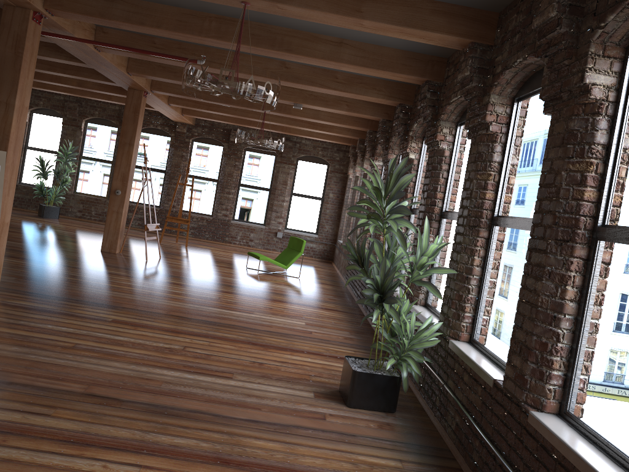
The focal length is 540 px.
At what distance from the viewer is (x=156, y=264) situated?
978cm

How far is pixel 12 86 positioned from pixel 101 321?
2.64m

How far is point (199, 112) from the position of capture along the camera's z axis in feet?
42.9

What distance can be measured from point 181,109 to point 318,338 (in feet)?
27.1

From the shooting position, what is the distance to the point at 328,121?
33.8 feet

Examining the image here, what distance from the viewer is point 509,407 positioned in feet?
10.5

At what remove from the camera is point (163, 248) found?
1205 cm

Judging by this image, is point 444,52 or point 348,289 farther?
point 348,289

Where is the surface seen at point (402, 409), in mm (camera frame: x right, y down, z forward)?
(747, 1677, 4609)

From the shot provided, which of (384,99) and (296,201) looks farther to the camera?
(296,201)

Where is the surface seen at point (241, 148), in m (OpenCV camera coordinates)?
(-2.01, -1.72, 15.00)

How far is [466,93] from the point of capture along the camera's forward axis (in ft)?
15.4

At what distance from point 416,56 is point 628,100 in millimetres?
3297

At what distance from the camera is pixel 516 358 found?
10.5 ft

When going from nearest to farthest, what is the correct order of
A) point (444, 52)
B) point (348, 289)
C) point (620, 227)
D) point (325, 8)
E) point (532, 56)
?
point (620, 227), point (532, 56), point (325, 8), point (444, 52), point (348, 289)

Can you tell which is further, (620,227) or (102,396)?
(102,396)

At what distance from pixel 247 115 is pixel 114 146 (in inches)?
210

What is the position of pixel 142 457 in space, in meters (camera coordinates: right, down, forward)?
(-0.98, 1.40, 3.09)

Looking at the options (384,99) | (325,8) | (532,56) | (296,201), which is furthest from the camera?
(296,201)

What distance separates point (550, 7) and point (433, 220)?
3070 millimetres

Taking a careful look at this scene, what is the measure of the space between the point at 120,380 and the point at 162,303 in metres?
2.75

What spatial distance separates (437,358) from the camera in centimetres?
466

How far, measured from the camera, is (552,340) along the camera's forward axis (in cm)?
297
